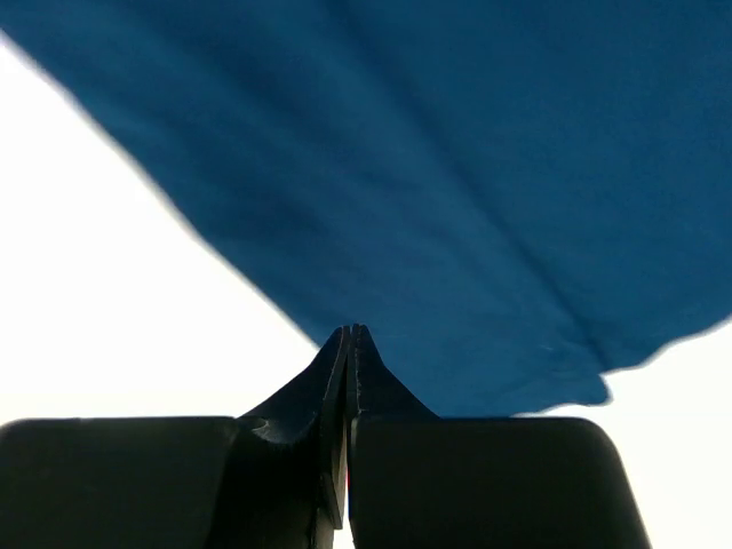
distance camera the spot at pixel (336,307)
25cm
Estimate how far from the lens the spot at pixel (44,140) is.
22cm
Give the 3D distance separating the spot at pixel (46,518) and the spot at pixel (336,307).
22cm
